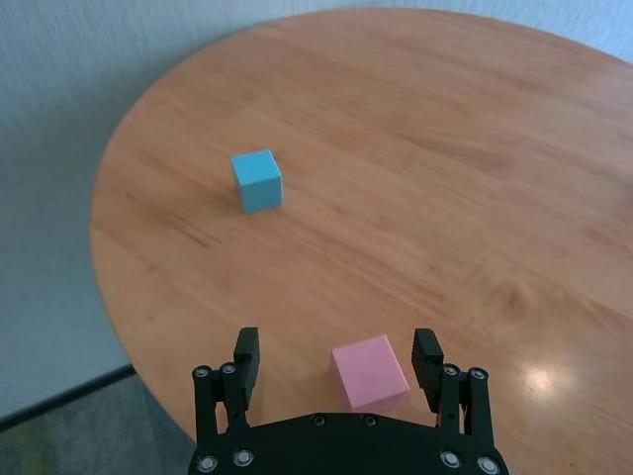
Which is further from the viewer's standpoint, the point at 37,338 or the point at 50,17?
the point at 37,338

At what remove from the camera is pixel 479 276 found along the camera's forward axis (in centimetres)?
26.2

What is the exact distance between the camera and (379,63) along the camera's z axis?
1.422ft

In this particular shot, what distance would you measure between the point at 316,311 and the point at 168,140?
0.211 metres

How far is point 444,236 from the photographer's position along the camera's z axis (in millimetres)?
283

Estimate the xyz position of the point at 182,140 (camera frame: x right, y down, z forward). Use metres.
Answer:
(-0.114, -0.090, 0.342)

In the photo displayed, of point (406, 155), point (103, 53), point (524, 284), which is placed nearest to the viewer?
point (524, 284)

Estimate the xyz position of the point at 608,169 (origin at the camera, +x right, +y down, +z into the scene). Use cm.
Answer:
(25.8, -6.2, 33.4)

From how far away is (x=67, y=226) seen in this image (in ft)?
1.880

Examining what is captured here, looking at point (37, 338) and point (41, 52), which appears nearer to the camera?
point (41, 52)

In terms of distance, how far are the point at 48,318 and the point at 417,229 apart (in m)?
0.696

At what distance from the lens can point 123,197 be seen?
0.975ft

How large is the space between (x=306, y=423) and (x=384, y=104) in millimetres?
342

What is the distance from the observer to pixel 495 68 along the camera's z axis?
433 millimetres

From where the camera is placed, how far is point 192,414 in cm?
20.2

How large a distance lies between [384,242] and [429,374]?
137 mm

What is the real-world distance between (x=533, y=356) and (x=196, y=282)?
212 mm

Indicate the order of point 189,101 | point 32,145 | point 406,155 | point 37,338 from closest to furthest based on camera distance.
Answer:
point 406,155 < point 189,101 < point 32,145 < point 37,338

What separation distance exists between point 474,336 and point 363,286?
7.4 cm

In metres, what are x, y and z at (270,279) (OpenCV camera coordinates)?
(-0.027, 0.025, 0.256)

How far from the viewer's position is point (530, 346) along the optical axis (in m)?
0.232

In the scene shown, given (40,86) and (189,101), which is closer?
(189,101)

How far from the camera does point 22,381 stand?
2.576 ft
